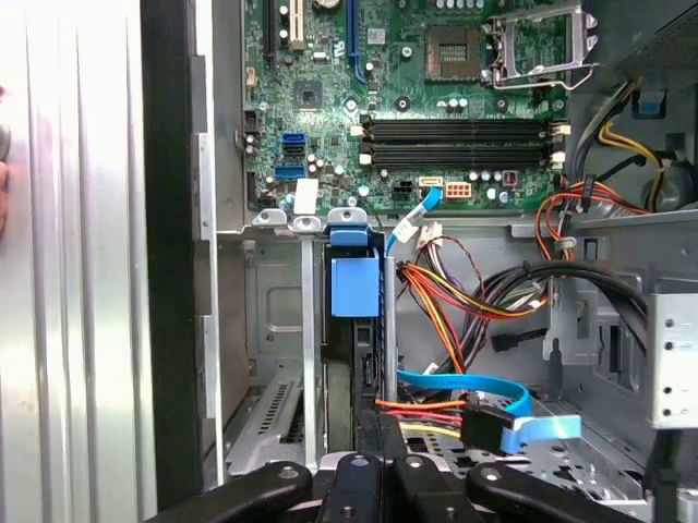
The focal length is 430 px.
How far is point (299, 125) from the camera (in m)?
0.331
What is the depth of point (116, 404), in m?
0.360
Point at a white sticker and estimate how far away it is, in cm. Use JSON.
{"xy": [307, 185], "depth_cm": 27.7}
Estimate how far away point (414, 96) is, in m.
0.331
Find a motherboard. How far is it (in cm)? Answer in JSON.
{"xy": [372, 97], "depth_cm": 33.1}
